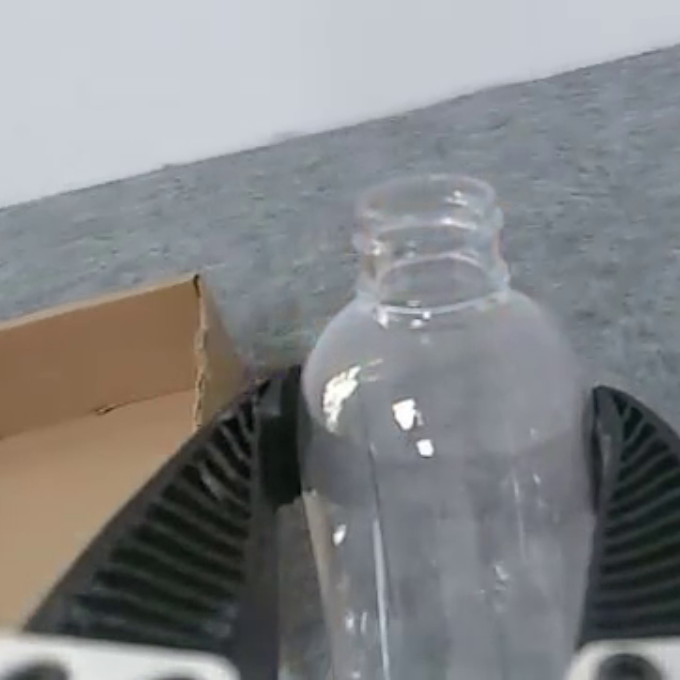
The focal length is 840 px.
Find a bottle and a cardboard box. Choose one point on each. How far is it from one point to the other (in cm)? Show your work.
Bottle: pixel (448, 496), depth ≈ 11.6 cm
Cardboard box: pixel (2, 440), depth ≈ 33.6 cm
Gap in the image plane ≈ 18.7 cm
Depth gap = 33.6 − 11.6 = 22.0 cm
Total distance = √(gap in the image plane² + depth gap²) = √(18.7² + 22.0²) = 28.9 cm
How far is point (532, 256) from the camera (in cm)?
36.3
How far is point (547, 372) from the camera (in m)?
0.121
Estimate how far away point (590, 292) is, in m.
0.340
